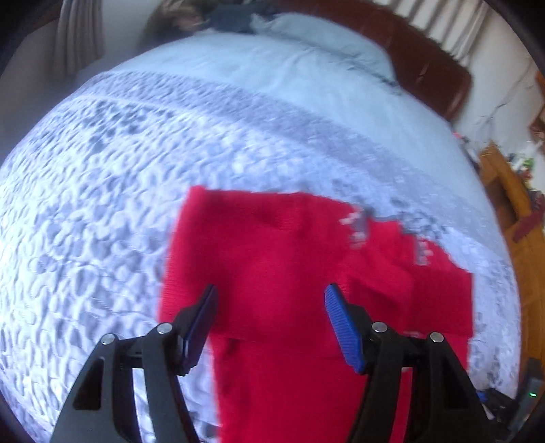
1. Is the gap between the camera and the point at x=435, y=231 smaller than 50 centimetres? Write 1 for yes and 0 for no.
1
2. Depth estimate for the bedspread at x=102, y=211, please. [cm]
Its depth is about 17.5 centimetres.
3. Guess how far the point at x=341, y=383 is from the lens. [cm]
It's roughly 15.9 centimetres from the lens.
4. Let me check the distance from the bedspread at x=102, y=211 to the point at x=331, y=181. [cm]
32.0 centimetres
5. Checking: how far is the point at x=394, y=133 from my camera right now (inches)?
20.2 inches from the camera.
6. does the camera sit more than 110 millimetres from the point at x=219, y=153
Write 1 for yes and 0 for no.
1
